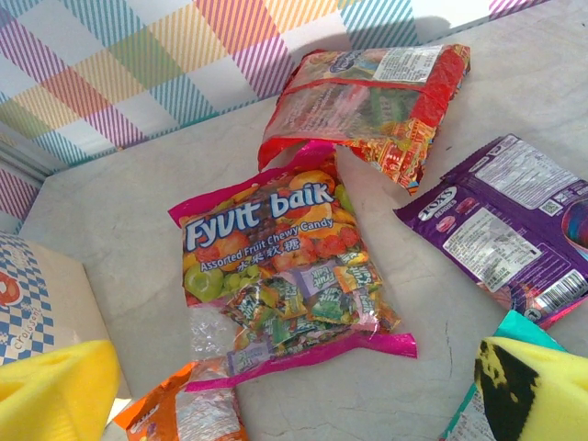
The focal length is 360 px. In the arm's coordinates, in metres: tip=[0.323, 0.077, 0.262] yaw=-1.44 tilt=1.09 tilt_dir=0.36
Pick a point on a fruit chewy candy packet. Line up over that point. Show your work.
Fruit chewy candy packet: at (285, 276)
Where the gripper would land: (427, 424)
Gap right in the picture ≈ -0.094 m
Gap up in the picture ≈ 0.122 m
Picture right, in the arm's axes = (cos(yaw), sin(yaw)) = (cos(-1.44), sin(-1.44)) = (0.130, -0.991)
Picture up, in the arm's axes = (-sin(yaw), cos(yaw)) = (0.991, 0.130)
Move = gap right × picture right + gap up × picture up = -0.094 × (0.130, -0.991) + 0.122 × (0.991, 0.130) = (0.109, 0.109) m
Goal = tip + move = (0.323, 0.077) + (0.109, 0.109) = (0.432, 0.186) m
Length of the move = √(0.109² + 0.109²) = 0.154 m
Lined up already (within 0.02 m)? 0.154 ≥ 0.02, so no
